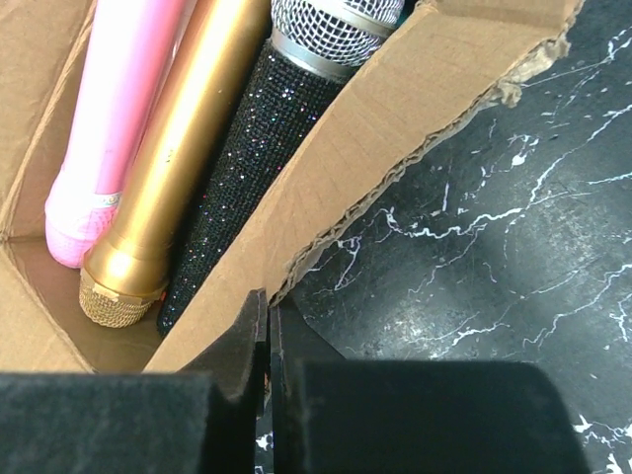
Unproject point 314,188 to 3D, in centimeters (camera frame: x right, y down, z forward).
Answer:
(-0.1, -1.6, 14.1)

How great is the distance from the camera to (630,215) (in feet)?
0.790

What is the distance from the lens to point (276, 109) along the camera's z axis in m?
0.174

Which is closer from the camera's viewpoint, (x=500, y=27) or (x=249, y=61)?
(x=500, y=27)

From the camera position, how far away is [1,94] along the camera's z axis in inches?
7.93

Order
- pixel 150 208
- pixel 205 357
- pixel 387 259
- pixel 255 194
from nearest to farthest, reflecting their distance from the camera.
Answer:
1. pixel 205 357
2. pixel 255 194
3. pixel 150 208
4. pixel 387 259

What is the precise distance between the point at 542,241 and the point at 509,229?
19mm

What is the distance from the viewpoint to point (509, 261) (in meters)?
0.263

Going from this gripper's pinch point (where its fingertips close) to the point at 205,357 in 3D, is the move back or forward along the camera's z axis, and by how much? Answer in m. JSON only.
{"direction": "back", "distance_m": 0.064}

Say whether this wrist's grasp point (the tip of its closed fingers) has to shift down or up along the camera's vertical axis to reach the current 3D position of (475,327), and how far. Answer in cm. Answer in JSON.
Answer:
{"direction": "down", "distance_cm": 3.6}

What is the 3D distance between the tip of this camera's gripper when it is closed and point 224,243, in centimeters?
6.1

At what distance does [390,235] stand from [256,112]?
142 millimetres

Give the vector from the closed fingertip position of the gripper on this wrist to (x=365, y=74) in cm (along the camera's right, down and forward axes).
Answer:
(3.8, -7.5, 0.1)

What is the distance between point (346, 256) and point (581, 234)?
136 millimetres

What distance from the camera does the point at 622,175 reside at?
241 millimetres

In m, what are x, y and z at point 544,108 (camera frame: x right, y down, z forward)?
(0.128, -0.073, 0.253)

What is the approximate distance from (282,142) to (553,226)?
0.169 meters

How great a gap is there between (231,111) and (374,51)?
0.237ft

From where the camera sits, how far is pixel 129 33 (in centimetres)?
17.6

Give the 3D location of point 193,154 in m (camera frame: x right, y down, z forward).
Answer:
(-0.059, -0.040, 0.202)

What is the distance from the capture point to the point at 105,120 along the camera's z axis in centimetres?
19.9

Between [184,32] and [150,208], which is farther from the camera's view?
[150,208]

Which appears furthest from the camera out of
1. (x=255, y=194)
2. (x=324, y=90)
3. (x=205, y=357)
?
(x=255, y=194)

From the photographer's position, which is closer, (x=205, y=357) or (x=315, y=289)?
(x=205, y=357)

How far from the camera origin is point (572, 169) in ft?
0.818

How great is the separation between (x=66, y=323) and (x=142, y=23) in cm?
16.1

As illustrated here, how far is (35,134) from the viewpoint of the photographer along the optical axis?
220mm
